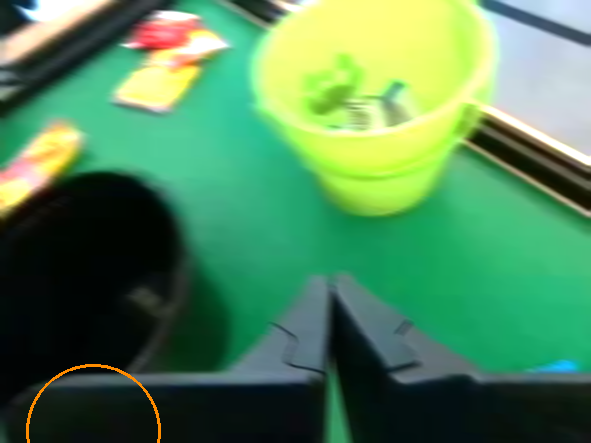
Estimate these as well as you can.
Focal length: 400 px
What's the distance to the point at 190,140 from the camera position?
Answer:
approx. 410 millimeters
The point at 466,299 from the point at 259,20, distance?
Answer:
approx. 406 millimeters
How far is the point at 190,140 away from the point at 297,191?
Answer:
approx. 136 millimeters
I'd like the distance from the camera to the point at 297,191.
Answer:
approx. 352 millimeters
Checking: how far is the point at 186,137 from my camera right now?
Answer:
approx. 414 millimeters
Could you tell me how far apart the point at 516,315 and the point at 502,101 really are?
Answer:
approx. 1380 millimeters
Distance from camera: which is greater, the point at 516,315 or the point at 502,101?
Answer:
the point at 502,101
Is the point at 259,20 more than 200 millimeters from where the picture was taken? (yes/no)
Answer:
yes
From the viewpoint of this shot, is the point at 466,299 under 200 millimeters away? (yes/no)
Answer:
no
